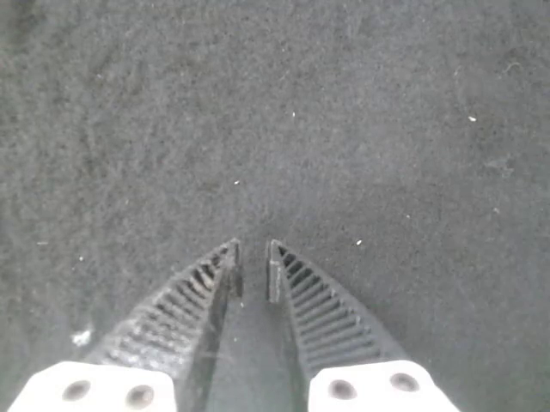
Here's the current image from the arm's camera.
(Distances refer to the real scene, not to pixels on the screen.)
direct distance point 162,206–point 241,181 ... 1.3 in
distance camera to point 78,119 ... 6.1 in
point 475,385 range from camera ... 5.6 in
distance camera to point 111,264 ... 5.6 in
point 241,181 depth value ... 5.9 in
